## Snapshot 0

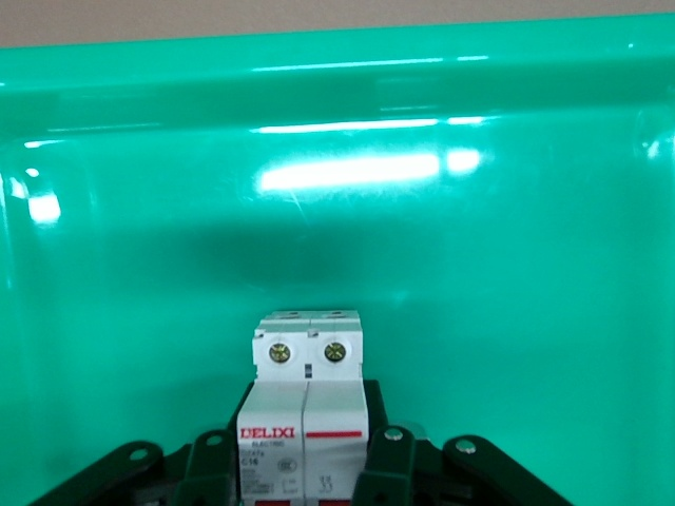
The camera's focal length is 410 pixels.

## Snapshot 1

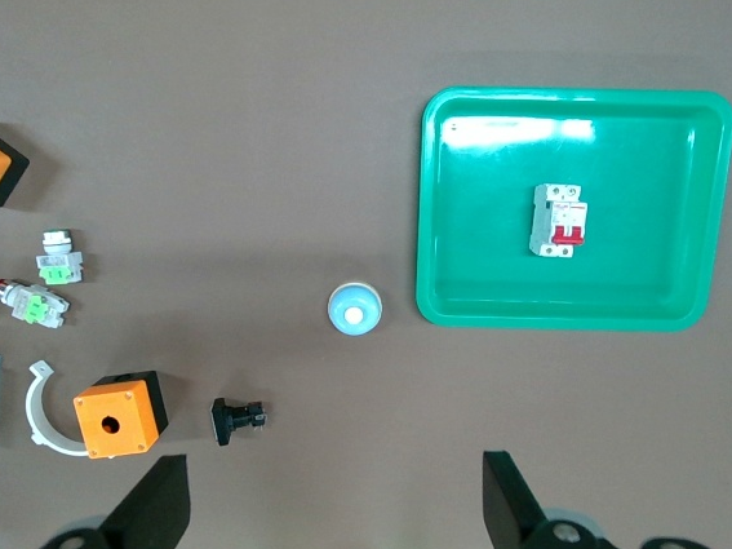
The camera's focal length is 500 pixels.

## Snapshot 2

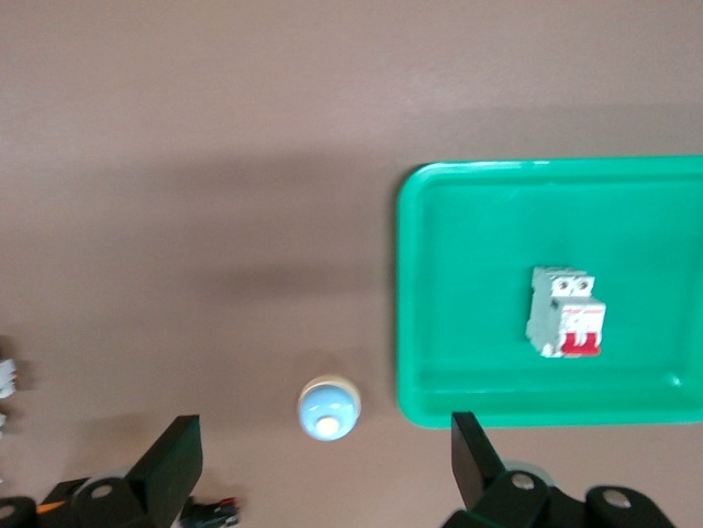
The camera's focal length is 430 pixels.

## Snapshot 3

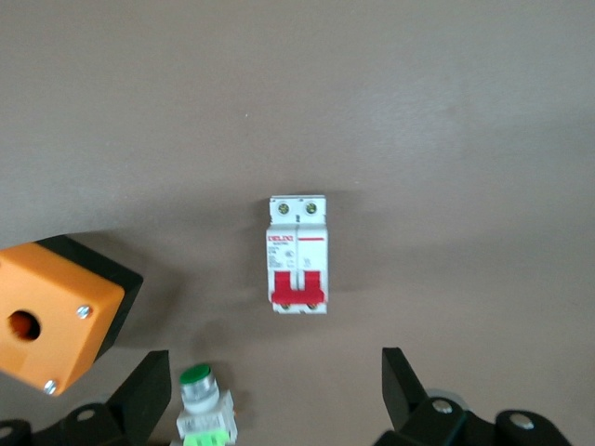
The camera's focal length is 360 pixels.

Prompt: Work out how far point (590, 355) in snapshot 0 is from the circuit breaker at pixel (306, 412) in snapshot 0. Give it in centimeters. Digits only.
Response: 13.5

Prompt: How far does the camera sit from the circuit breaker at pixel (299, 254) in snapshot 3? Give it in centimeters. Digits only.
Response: 21.3

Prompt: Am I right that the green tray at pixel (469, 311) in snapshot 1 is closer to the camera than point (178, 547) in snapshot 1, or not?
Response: yes

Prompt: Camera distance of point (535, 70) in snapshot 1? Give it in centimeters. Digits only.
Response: 54.6

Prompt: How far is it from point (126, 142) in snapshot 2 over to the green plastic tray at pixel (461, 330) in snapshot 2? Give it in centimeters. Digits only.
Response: 36.2

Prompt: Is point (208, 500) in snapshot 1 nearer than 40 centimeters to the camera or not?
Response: no

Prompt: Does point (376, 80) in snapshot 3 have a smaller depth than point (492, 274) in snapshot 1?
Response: yes

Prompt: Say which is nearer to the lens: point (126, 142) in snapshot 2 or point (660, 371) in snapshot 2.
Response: point (126, 142) in snapshot 2

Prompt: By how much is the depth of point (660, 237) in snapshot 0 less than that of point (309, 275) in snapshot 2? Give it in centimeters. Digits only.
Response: 24.1

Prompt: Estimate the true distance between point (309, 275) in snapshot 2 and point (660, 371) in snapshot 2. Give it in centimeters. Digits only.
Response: 38.0

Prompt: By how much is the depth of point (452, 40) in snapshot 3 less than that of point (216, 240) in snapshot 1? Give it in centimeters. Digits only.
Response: 34.3

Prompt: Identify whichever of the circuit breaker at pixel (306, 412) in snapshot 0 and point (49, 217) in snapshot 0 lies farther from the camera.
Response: point (49, 217) in snapshot 0

